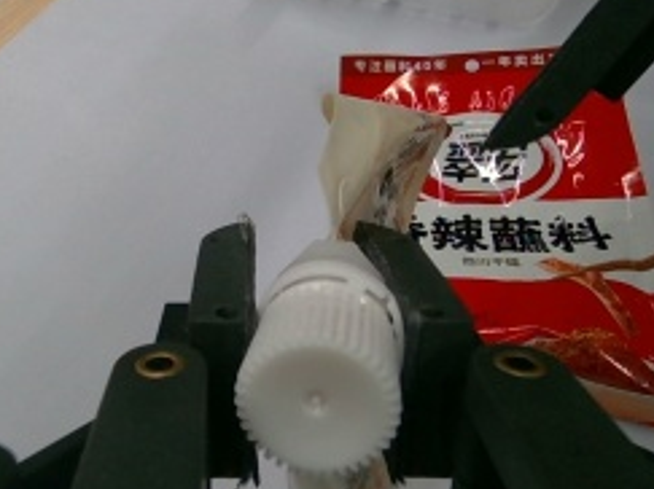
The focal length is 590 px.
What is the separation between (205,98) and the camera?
0.385 m

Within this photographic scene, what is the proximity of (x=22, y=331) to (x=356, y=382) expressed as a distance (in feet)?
0.907

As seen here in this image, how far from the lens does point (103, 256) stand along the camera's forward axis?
0.316 metres

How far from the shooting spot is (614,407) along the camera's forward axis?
0.260 m

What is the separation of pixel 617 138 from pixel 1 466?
348 mm

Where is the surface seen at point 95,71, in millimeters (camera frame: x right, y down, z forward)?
(-169, -127, 406)

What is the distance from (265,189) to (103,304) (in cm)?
11.2

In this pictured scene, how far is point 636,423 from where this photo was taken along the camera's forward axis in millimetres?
262

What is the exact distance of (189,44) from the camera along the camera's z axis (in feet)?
1.372

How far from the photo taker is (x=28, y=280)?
0.308m

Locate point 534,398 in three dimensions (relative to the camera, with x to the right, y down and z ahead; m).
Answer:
(0.022, 0.017, 0.068)

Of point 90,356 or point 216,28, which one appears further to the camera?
point 216,28

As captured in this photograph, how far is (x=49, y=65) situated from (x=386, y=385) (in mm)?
431

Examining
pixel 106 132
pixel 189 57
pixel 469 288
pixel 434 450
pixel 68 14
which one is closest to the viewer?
pixel 434 450

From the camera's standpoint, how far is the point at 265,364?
7.1 centimetres

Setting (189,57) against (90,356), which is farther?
(189,57)

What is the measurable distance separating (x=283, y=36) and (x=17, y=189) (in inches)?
8.39

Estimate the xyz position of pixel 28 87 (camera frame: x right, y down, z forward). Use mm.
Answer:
(-218, -115, 399)

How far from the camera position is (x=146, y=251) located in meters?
0.318

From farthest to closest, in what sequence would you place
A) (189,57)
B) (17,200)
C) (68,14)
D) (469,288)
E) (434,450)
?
(68,14) → (189,57) → (17,200) → (469,288) → (434,450)

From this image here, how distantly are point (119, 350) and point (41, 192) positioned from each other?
0.128m

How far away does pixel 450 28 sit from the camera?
0.415 m

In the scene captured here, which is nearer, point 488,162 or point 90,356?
point 90,356
